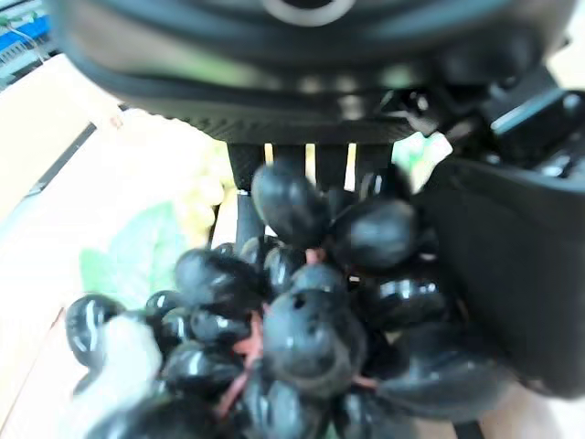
> Camera-wise, pixel (434, 99) or pixel (386, 191), which is closer?
Pixel (434, 99)
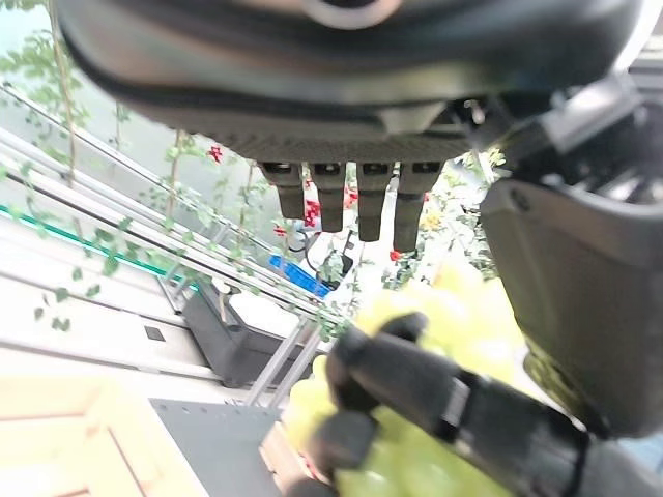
> Camera-wise, pixel (610, 473) or pixel (581, 243), which is closer?
Pixel (581, 243)
